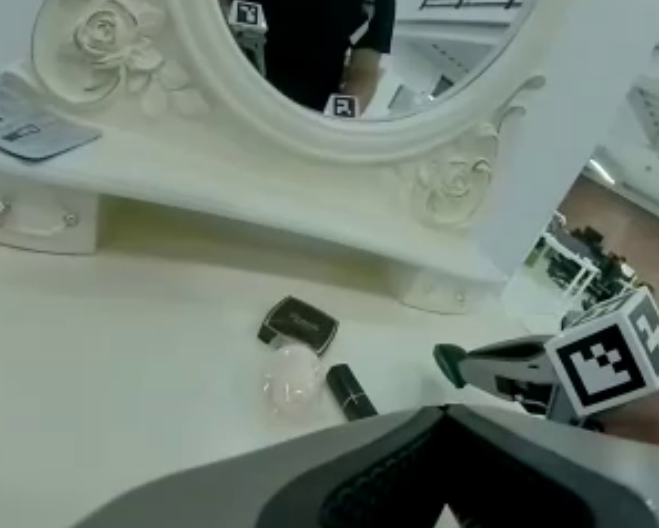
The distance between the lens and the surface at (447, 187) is 51.6 cm.
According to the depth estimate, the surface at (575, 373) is 19.4 cm from the camera.
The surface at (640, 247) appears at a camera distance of 335.3 cm.
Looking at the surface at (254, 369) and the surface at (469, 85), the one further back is the surface at (469, 85).
